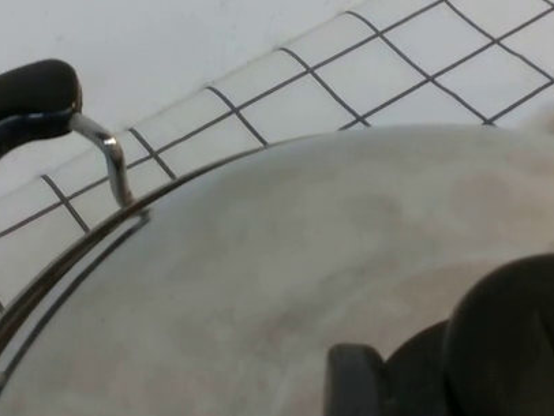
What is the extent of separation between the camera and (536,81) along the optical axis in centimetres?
45.2

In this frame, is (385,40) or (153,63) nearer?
(153,63)

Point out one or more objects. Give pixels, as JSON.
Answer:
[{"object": "lid", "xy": [220, 319]}]

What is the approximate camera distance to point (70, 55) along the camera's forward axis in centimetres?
37.9

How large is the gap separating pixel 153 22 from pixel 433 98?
6.13 inches

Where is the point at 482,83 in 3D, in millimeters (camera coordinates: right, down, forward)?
(112, -68, 452)

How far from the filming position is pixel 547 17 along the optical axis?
1.596 feet

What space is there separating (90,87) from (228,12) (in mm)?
83

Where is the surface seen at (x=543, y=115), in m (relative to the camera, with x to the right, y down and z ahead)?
(0.139, -0.048, 0.432)

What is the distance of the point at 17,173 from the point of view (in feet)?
1.318

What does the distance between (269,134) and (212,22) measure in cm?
6.5

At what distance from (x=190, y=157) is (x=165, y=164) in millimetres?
13

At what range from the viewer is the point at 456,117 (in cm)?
43.5

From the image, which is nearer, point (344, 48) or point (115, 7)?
point (115, 7)

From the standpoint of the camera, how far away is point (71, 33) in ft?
1.218

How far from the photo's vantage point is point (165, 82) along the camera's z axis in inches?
16.88

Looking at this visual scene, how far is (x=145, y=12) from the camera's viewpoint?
39.1cm

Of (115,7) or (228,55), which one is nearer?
(115,7)
